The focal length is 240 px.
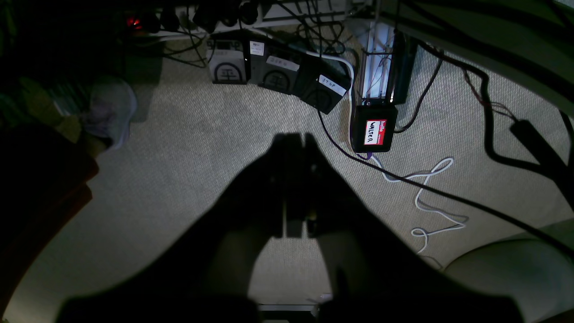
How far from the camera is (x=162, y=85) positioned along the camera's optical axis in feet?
0.93

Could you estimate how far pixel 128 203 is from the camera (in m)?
0.39

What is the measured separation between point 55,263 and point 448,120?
76.3 cm

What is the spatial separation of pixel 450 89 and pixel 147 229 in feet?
1.64

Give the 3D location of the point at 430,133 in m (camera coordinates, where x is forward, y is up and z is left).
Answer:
(0.307, 0.038, -0.176)

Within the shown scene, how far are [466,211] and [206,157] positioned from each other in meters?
0.40

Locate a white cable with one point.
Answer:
(417,200)

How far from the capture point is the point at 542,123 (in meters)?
0.29

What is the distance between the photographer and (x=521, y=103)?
28.1 cm

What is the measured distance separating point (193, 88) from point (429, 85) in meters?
0.27

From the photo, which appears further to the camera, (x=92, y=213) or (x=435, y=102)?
(x=92, y=213)

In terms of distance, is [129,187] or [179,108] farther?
[129,187]

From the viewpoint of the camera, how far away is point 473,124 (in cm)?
30.0

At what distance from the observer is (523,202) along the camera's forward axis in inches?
13.99

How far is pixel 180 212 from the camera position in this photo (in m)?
0.40

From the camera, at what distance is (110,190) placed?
380 mm

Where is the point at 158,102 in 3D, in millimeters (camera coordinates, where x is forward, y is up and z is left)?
(296, 75, 162)

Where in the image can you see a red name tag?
(374, 130)
